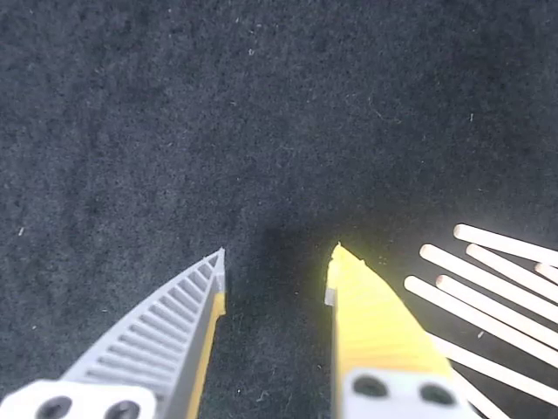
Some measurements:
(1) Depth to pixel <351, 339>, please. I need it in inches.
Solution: 3.5 in.
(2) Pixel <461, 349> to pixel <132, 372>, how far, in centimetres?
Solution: Roughly 12.8 cm.
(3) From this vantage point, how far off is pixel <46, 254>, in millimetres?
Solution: The camera is 142 mm from pixel <46, 254>.
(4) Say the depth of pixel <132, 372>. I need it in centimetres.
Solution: 8.0 cm.
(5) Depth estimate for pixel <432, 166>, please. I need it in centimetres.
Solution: About 14.5 cm.
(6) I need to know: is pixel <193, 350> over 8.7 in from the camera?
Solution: nope
